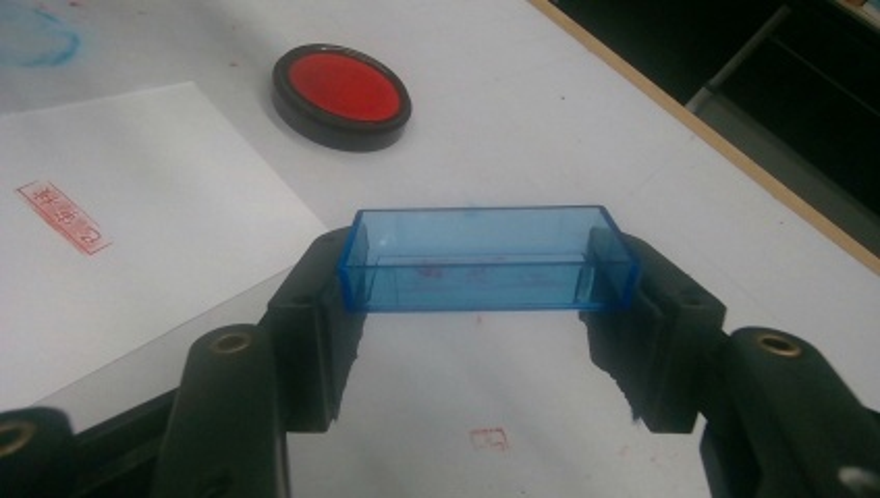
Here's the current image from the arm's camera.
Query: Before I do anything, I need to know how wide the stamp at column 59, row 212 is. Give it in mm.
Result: 10
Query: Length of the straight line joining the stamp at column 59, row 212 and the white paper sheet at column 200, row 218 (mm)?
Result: 41
